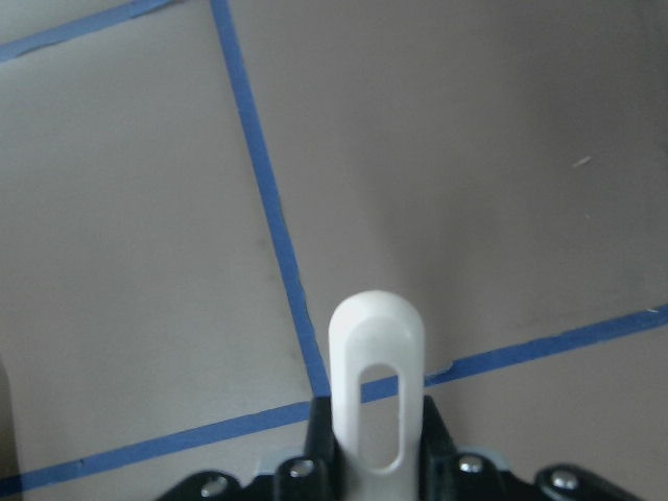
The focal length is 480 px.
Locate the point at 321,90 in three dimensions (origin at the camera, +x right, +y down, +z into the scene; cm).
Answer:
(-0.7, -8.8, 26.4)

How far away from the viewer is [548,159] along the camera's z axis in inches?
10.04

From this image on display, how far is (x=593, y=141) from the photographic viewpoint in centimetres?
25.4

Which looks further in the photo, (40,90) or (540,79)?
(40,90)

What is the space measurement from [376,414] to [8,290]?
0.718ft

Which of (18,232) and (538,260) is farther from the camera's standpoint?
(18,232)

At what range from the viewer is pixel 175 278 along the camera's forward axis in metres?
0.268

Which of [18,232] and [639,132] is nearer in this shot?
[639,132]

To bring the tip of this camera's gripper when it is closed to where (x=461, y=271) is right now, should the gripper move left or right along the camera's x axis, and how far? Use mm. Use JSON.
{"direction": "right", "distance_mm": 55}

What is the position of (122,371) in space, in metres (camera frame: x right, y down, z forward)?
(-0.118, 0.066, 0.269)

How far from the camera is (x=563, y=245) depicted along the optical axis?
0.832ft

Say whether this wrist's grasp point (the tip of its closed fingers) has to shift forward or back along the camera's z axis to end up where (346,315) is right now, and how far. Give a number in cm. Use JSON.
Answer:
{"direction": "back", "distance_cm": 2.6}

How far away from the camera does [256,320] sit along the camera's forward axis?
0.866 ft

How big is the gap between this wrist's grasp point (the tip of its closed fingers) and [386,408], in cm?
10.2

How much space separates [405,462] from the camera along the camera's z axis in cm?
13.4

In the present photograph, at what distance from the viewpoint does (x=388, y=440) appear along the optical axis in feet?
0.845

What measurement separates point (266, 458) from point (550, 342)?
0.162m

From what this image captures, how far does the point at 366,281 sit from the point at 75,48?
8.37 inches

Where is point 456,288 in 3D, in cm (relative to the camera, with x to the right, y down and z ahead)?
(6.4, 1.9, 25.7)

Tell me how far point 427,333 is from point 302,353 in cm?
6.8

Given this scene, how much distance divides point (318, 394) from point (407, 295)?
7.2 centimetres

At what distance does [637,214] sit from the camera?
25.1cm

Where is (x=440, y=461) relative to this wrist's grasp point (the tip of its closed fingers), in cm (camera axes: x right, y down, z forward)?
(1.4, -0.6, -4.1)

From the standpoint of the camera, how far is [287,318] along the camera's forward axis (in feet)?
0.862

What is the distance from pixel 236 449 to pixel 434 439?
0.548ft
